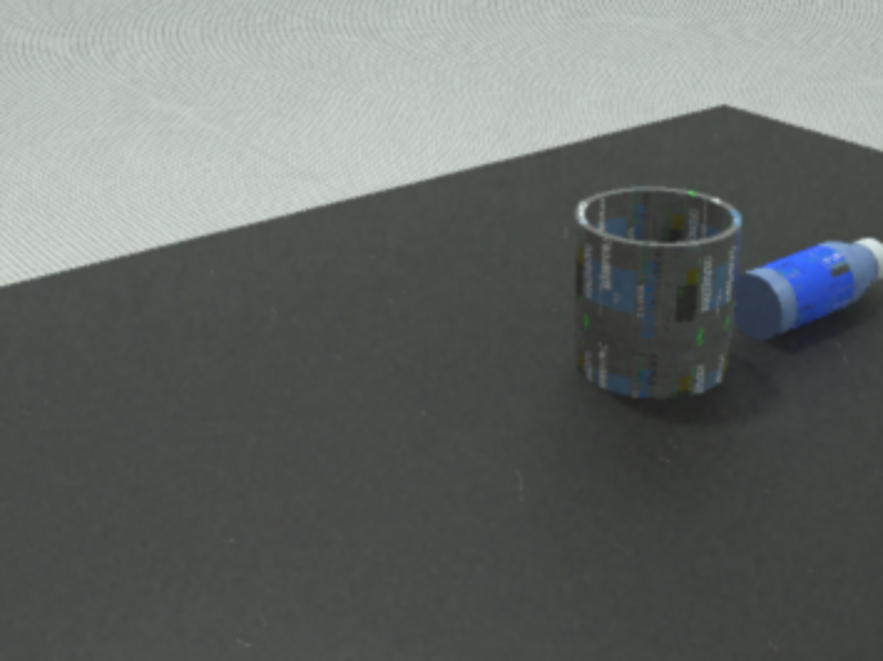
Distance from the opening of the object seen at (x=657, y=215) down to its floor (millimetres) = 97
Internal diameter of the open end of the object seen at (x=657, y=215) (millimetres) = 89
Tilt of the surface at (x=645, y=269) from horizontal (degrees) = 90
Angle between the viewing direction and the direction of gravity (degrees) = 64
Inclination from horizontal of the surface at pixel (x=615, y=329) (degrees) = 88
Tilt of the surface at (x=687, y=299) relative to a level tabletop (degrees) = 89
